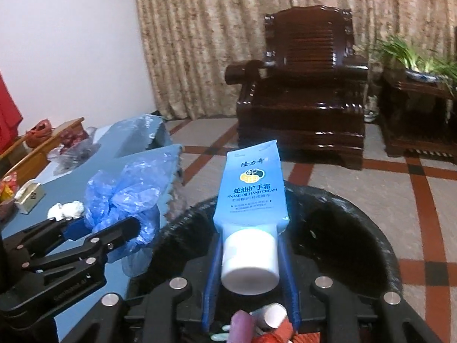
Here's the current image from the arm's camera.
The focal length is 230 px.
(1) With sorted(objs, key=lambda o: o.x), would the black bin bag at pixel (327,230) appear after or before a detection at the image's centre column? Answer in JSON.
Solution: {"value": "after"}
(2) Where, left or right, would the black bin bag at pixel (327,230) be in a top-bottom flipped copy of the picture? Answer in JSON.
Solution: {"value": "right"}
